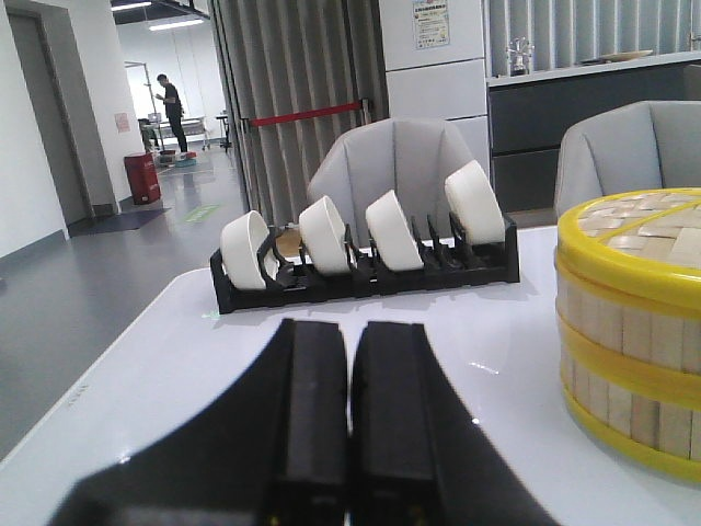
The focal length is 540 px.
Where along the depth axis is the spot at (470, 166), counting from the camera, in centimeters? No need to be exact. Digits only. 72
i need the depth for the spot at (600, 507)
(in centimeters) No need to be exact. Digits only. 34
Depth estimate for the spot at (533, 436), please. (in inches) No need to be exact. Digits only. 16
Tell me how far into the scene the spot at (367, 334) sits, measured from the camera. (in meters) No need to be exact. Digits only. 0.12
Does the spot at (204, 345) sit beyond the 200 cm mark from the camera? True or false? False
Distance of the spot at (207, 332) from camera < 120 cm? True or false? True
